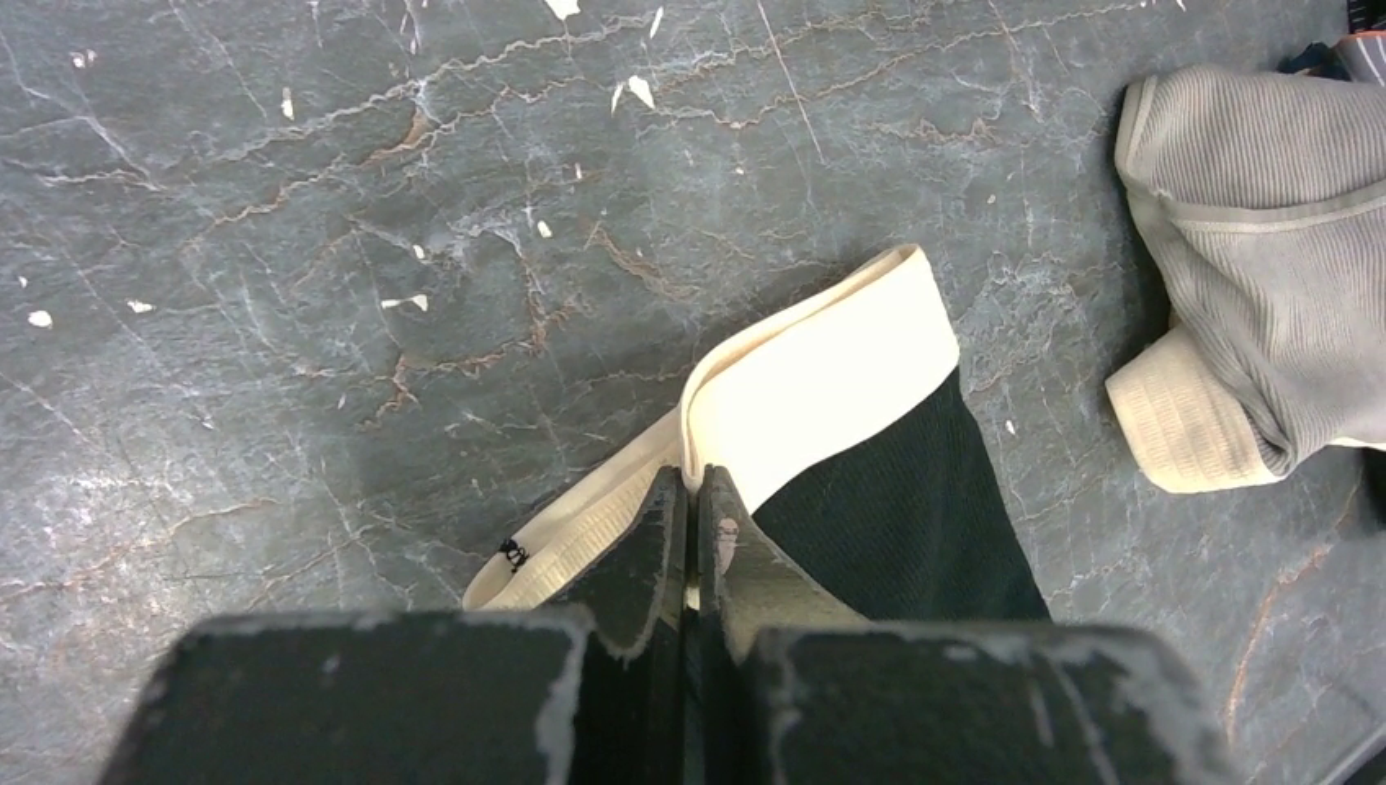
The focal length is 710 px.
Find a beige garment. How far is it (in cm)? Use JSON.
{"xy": [821, 375], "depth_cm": 16.7}
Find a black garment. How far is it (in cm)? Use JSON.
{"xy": [888, 519], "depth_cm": 20.2}
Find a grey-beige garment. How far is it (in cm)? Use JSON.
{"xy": [1249, 148], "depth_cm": 24.5}
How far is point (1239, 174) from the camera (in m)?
0.246
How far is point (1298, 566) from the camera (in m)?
0.339
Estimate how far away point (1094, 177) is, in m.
0.251
